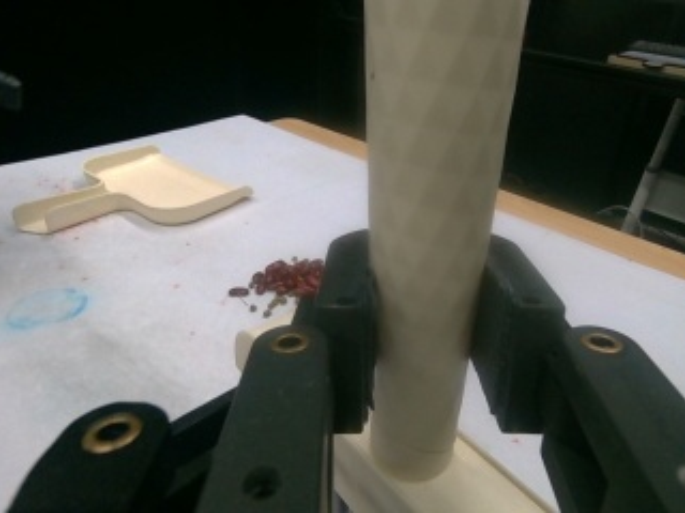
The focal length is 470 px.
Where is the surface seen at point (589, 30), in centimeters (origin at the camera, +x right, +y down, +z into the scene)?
(89.1, -81.6, 159.8)

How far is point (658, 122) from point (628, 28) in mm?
361

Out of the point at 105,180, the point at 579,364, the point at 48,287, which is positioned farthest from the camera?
the point at 105,180

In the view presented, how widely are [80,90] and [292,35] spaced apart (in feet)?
2.39

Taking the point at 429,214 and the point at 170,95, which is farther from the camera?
the point at 170,95

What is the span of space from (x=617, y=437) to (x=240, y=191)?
0.47 m

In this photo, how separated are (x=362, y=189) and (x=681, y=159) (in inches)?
53.06

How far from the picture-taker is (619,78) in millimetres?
964

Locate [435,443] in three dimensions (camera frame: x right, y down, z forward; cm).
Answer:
(2.1, 4.2, 10.4)

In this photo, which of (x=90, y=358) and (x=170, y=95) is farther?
(x=170, y=95)

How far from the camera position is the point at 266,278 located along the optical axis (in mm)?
381

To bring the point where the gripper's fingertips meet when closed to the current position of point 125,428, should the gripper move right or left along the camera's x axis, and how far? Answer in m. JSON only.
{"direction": "left", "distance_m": 0.046}

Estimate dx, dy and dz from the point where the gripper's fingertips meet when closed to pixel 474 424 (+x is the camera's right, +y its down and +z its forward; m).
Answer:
(0.058, 0.091, 0.152)

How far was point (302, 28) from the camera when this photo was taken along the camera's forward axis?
1591 millimetres

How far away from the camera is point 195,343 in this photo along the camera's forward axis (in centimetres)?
32.0

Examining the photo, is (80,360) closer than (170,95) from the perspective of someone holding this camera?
Yes

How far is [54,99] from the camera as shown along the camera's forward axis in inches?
41.35

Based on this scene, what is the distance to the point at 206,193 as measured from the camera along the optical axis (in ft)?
1.68

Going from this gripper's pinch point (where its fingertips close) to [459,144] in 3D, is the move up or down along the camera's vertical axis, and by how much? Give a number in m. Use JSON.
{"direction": "up", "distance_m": 0.023}

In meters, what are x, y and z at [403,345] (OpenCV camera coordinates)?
(0.012, 0.017, 0.088)

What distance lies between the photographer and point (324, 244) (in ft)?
1.41

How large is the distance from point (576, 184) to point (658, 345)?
1.56 meters

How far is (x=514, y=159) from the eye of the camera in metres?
1.92

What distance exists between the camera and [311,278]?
0.38 metres

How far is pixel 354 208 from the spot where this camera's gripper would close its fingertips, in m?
0.39

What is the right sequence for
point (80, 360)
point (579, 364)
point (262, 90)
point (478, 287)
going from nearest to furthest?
1. point (579, 364)
2. point (478, 287)
3. point (80, 360)
4. point (262, 90)

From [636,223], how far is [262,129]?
1.35m
